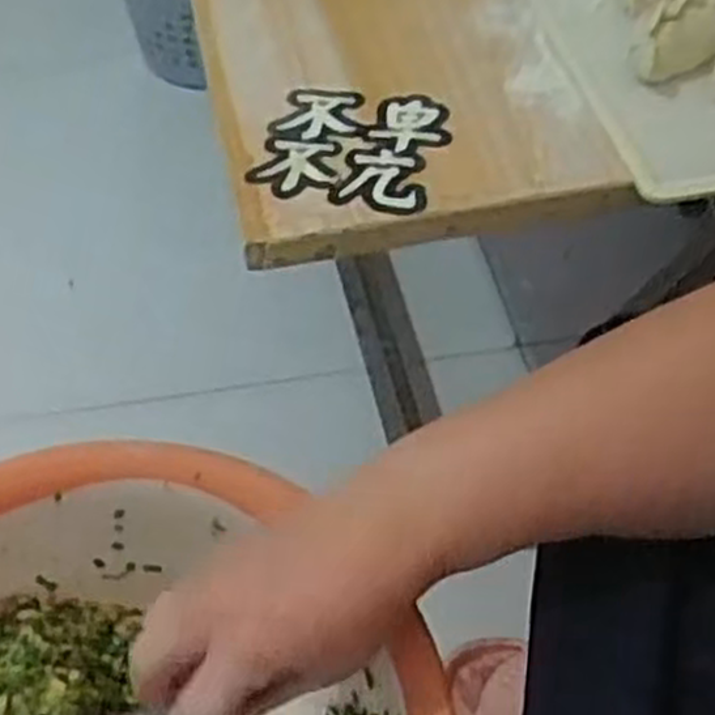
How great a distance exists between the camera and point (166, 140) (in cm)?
131.2

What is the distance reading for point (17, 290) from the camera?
1151 millimetres

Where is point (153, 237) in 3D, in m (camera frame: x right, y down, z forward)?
(-0.246, -0.143, 1.242)

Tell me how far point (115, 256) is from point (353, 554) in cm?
89.7

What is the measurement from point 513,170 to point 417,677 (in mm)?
211

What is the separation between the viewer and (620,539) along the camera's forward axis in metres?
0.404

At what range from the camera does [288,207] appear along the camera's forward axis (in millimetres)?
431

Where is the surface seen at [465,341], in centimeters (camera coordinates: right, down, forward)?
(10.9, -1.4, 107.9)

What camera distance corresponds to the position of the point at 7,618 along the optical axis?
0.501 m

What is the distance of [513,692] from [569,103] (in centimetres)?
47.0

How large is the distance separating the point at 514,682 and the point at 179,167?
2.564 feet

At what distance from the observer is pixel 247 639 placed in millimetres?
373

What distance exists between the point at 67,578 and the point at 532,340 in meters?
0.671

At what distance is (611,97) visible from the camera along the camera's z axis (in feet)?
1.561

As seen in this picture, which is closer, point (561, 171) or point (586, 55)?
point (561, 171)

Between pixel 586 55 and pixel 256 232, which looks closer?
pixel 256 232

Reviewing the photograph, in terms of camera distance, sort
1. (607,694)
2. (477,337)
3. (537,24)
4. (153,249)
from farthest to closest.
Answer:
1. (153,249)
2. (477,337)
3. (537,24)
4. (607,694)

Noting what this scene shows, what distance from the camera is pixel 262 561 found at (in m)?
0.400

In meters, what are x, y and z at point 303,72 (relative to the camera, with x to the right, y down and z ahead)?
(-0.026, -0.130, 0.493)

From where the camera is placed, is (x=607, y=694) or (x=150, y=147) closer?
(x=607, y=694)

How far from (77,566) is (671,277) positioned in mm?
470

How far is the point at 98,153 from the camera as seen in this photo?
1.283 metres

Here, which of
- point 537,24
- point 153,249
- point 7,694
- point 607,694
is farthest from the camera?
point 153,249
